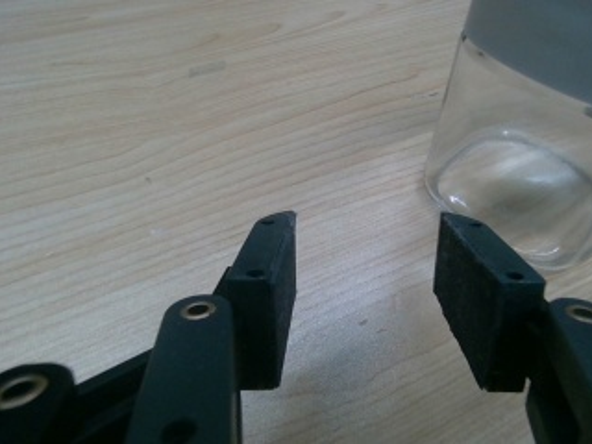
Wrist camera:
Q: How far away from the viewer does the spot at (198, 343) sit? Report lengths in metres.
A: About 0.061 m.
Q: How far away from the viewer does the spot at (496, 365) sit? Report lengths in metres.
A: About 0.073 m.
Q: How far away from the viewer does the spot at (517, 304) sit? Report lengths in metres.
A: About 0.069 m.
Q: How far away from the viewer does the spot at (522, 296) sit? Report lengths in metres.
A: About 0.069 m.
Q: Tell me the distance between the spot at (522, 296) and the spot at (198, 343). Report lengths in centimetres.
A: That's roughly 5.6 cm.
